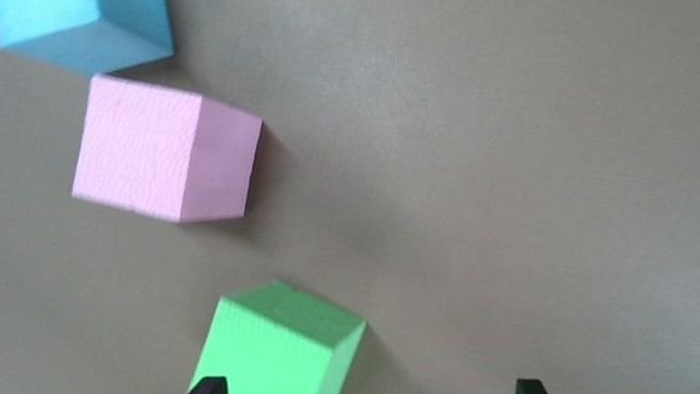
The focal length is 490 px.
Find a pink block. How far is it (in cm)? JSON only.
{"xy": [165, 152], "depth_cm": 23.0}
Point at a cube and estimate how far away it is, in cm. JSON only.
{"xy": [282, 345], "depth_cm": 22.4}
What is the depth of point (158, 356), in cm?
30.3
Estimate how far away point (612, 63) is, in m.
0.253
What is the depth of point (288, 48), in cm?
28.2
